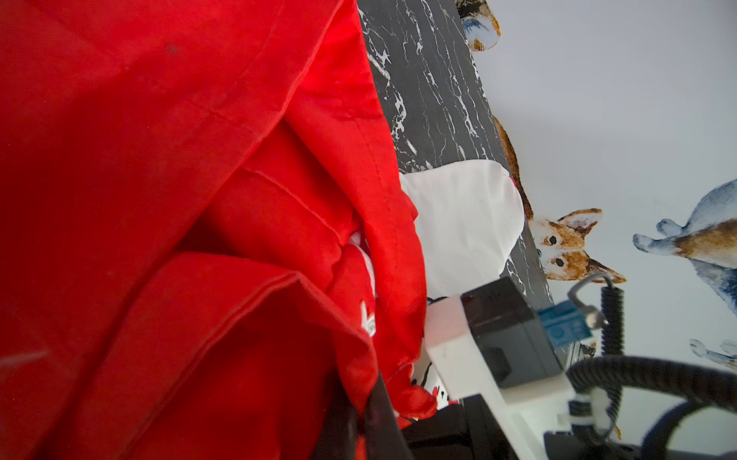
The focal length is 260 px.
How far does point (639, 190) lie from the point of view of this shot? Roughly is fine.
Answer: 41 centimeters
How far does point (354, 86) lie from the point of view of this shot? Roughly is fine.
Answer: 15 centimeters
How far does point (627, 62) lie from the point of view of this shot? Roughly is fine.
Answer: 36 centimeters
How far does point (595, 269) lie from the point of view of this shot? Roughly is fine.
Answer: 49 centimeters
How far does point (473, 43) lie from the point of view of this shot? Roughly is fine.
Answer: 47 centimeters
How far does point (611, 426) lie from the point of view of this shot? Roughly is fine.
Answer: 10 centimeters
